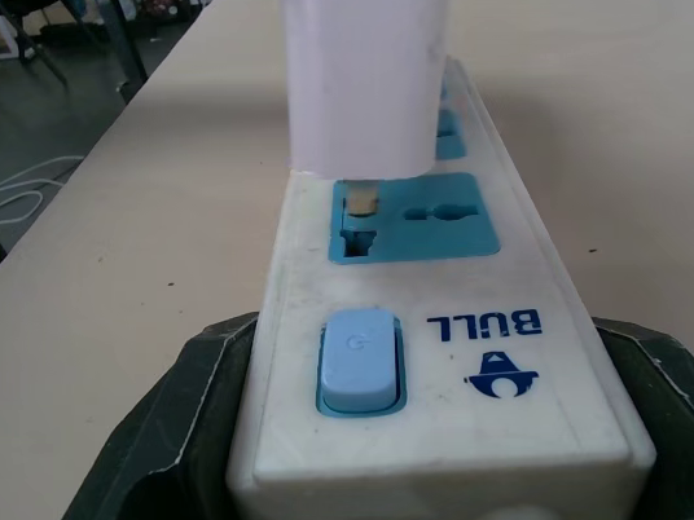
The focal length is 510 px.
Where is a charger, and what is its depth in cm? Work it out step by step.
Pixel: (365, 66)
Endpoints: (286, 75), (443, 75)
Size in pixels = 443 - 286 = 157 px
Real size ≈ 2.1 cm
Depth = focal length * real size / size in pixels = 510 * 2.1 / 157 = 6.8 cm
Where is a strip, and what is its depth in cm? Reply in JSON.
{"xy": [416, 360], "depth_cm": 7.3}
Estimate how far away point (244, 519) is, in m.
0.063
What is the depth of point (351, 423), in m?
0.067
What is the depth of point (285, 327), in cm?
7.8
